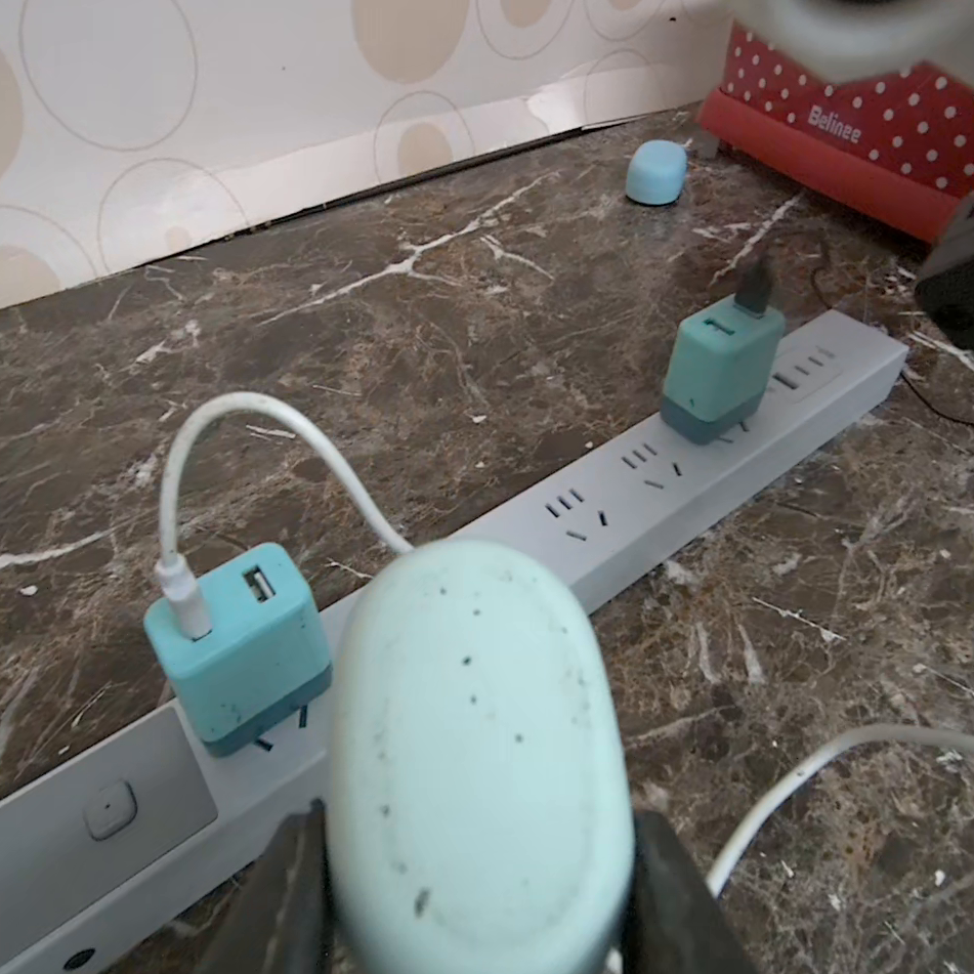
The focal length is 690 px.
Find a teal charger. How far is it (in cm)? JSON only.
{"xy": [243, 664], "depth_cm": 17.9}
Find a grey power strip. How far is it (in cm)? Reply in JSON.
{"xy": [625, 505], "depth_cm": 26.7}
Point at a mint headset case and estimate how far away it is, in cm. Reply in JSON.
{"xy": [474, 781], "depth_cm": 8.2}
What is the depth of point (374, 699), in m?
0.09
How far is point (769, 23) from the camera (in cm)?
9.8
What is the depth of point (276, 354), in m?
0.39
